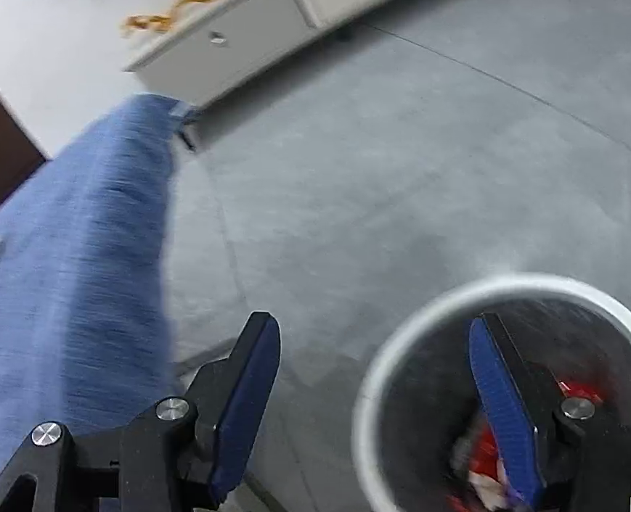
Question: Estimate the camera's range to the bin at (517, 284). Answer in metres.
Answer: 0.364 m

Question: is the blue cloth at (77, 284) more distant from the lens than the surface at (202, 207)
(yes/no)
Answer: no

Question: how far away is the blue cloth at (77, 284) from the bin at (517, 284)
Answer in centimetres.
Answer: 36.2 cm

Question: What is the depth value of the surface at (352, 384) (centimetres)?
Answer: 69.8 cm

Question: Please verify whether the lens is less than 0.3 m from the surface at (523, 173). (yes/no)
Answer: no

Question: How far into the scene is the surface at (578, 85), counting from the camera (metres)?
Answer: 0.867 m

